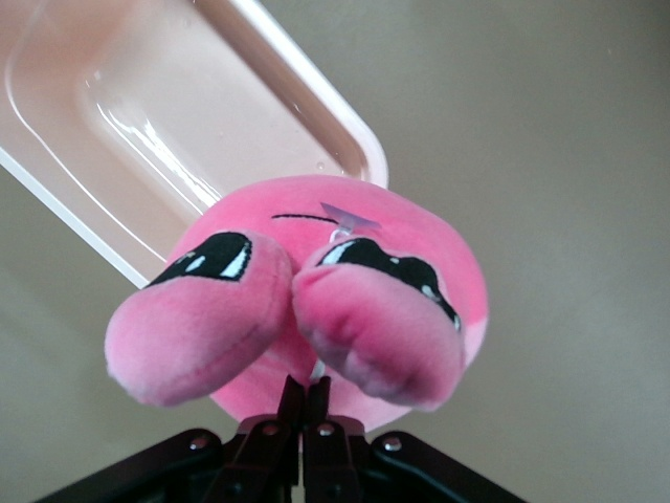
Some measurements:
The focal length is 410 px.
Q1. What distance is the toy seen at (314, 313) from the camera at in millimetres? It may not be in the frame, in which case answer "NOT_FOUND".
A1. 152

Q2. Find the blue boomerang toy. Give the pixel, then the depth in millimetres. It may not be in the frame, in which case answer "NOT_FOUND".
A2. NOT_FOUND

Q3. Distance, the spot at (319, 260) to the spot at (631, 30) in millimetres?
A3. 459

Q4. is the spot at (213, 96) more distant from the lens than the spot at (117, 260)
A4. Yes.

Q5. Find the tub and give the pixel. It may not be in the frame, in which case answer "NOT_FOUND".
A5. (158, 116)

